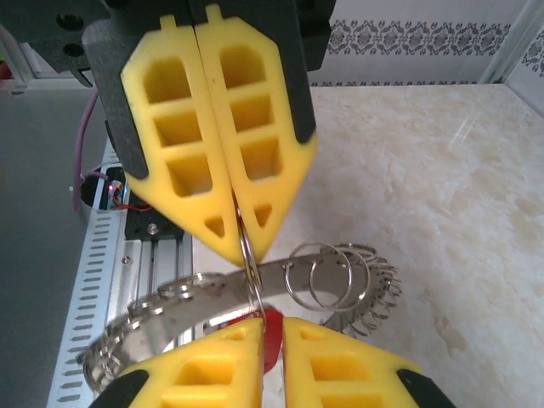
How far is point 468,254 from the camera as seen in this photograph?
440 millimetres

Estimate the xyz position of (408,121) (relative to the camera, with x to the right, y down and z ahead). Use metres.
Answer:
(0.258, -0.164, 0.631)

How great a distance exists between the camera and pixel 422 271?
1.372 feet

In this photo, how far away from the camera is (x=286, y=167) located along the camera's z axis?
8.9cm

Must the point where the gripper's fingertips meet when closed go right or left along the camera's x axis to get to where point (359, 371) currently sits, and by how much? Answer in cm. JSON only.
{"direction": "right", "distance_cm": 1.7}

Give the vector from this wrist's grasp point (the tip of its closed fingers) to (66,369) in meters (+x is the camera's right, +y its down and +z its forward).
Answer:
(-0.197, 0.119, 0.222)

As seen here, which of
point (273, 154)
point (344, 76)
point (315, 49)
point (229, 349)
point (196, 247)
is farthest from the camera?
point (344, 76)

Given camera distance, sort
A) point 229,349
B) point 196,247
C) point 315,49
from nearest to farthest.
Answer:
1. point 229,349
2. point 315,49
3. point 196,247

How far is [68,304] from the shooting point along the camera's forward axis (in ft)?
1.168

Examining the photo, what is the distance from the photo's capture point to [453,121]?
0.641m

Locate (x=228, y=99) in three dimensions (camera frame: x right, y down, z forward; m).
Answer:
(-0.011, -0.027, 0.084)

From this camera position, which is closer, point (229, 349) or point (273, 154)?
point (229, 349)

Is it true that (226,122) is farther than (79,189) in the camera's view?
No

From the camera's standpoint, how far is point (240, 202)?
0.089 m

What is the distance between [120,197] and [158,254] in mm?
110

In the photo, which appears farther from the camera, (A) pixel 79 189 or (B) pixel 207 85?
(A) pixel 79 189

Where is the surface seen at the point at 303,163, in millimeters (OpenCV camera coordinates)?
(8, -12, 90)

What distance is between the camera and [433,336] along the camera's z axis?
0.365m

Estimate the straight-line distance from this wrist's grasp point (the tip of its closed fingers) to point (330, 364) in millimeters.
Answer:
25

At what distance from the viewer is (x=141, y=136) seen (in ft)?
0.273

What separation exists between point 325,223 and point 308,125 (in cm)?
37.6

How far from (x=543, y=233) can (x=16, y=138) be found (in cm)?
79.9

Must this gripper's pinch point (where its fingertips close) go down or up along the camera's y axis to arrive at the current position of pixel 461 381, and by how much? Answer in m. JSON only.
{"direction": "down", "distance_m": 0.142}

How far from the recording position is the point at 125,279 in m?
0.380

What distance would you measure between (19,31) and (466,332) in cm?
44.3

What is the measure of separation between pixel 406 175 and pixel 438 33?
1.317 ft

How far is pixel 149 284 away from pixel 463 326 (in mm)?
360
